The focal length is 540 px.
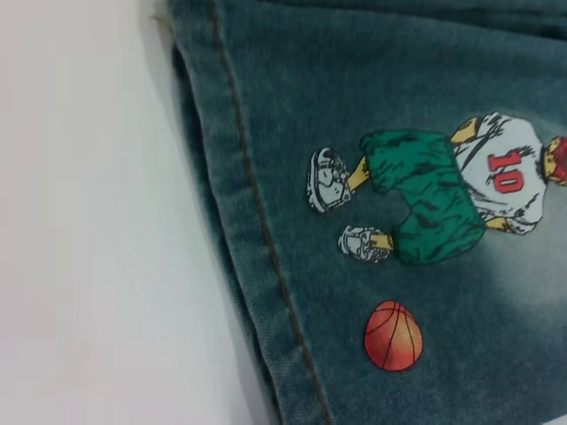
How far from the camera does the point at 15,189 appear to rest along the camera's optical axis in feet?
0.528

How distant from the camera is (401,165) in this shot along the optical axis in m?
0.230

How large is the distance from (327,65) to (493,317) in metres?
0.131

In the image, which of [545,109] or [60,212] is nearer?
[60,212]

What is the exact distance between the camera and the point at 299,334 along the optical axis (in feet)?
0.635

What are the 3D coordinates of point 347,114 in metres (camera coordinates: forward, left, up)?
(0.221, -0.029, 0.041)

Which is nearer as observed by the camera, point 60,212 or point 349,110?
point 60,212

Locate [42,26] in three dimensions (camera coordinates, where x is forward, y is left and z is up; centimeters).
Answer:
(17.2, 7.4, 6.0)

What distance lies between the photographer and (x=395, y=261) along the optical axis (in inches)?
8.73

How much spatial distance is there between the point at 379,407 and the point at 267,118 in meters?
0.116

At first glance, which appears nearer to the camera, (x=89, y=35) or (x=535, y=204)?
(x=89, y=35)

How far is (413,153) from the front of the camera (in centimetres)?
23.5

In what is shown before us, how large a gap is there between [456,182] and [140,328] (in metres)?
0.152

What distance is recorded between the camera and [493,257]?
0.809 ft

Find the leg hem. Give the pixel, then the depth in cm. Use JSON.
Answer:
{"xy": [256, 231], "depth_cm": 19.4}

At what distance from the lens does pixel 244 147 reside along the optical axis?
0.642ft

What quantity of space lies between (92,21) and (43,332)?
0.330 feet

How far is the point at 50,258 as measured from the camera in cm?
16.3
